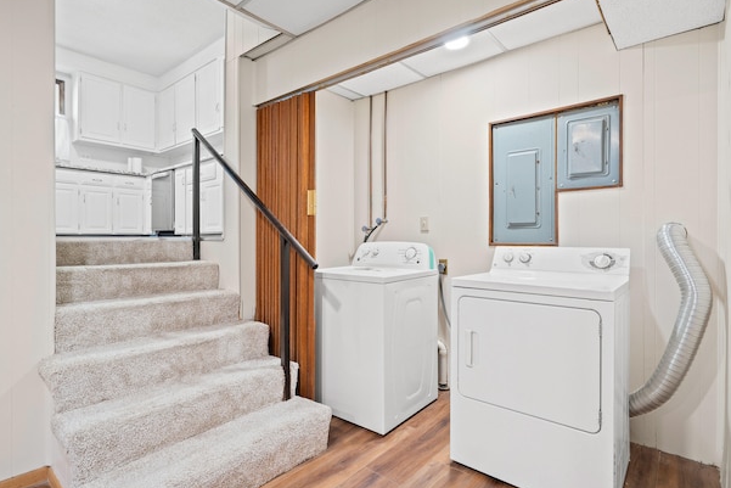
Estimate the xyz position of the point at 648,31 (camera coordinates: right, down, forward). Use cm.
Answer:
(133, -100, 184)

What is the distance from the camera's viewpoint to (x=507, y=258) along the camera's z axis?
2284mm

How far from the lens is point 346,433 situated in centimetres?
218

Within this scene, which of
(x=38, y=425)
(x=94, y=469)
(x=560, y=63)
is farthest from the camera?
(x=560, y=63)

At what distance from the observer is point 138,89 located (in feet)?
16.1

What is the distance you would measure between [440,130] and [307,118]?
93 cm

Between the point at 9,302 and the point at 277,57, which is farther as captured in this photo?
the point at 277,57

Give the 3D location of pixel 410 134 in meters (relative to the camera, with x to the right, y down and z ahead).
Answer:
(0.33, -0.81, 2.86)

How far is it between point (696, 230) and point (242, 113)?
8.98ft

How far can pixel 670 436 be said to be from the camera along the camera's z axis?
1.94 m

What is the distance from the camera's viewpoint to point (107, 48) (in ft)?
13.9

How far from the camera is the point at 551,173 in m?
2.27

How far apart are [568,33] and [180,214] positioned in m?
4.14

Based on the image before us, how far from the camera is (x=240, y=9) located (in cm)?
218

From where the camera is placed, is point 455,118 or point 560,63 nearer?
point 560,63

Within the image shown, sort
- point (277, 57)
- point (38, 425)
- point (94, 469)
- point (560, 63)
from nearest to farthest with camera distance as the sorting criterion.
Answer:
point (94, 469) → point (38, 425) → point (560, 63) → point (277, 57)

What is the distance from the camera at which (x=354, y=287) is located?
7.39 feet

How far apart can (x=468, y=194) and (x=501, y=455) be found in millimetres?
1540

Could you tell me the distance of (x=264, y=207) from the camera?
236 centimetres

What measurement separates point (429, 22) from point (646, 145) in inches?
49.2

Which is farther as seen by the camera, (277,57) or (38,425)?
(277,57)

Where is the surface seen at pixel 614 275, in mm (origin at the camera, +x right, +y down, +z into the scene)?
(1215, 154, 1913)

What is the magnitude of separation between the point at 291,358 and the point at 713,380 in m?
2.23
